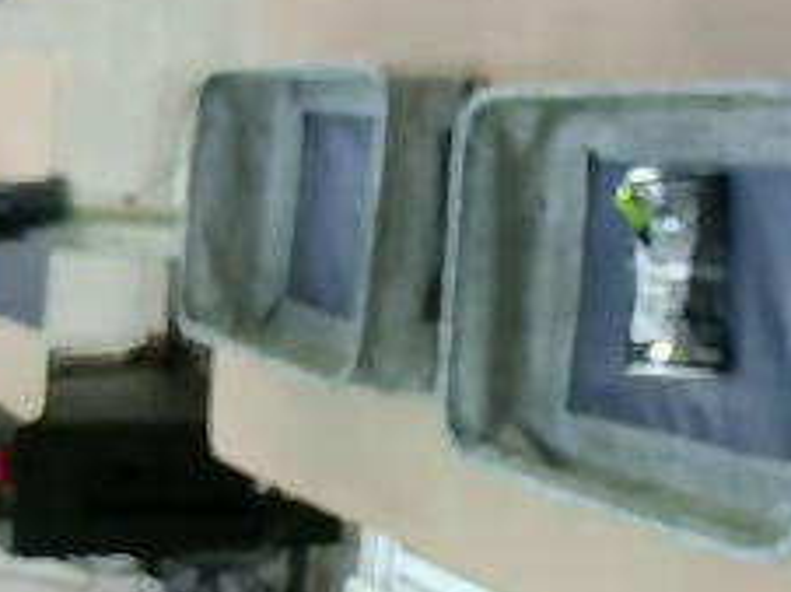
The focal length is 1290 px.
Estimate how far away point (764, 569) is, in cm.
67.3
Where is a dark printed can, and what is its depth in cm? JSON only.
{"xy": [670, 208], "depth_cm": 67.7}
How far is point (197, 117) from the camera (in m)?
1.043
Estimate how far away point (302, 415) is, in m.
1.060
